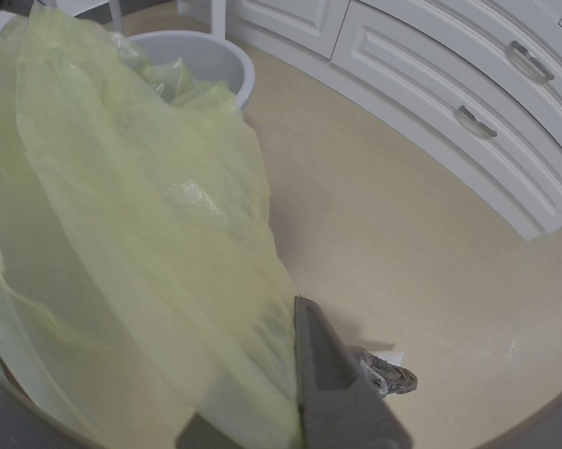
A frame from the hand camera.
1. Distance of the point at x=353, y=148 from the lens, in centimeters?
50.0 centimeters
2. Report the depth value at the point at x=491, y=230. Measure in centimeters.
47.5 centimeters
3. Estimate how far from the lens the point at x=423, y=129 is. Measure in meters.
0.491 meters
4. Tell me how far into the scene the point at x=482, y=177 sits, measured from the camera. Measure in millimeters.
463 millimeters
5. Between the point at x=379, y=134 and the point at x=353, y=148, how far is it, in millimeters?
110 millimeters
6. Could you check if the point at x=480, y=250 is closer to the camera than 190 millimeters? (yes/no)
No
